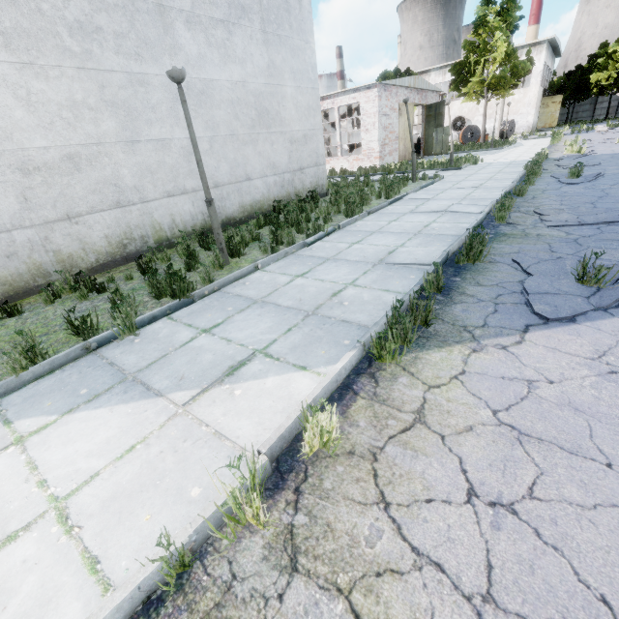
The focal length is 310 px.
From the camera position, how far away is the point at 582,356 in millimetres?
2789

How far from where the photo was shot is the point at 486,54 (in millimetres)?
28250

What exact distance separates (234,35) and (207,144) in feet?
10.5

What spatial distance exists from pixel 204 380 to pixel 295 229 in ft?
19.3

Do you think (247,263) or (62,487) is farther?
(247,263)

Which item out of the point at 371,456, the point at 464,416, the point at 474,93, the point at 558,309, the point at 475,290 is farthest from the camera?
the point at 474,93

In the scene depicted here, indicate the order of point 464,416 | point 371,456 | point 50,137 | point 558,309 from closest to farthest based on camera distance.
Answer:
point 371,456
point 464,416
point 558,309
point 50,137

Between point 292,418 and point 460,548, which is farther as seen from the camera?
point 292,418

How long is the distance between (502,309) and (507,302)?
0.20m

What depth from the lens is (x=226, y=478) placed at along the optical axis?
2.16 m

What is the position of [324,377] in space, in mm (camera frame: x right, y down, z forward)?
(133, 605, 2748)

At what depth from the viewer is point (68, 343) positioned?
425 cm

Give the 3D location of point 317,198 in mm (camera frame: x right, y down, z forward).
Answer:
(318, -4277, 11953)

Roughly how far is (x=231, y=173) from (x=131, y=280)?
4940mm

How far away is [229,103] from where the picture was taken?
9.02 m

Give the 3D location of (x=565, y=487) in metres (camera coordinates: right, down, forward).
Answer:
(1.51, 1.05, 1.83)

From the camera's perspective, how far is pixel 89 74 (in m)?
6.37

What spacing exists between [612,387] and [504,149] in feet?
94.8

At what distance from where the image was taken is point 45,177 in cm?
613

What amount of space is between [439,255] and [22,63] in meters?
8.19

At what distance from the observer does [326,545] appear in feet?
5.64

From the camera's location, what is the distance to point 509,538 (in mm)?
1643
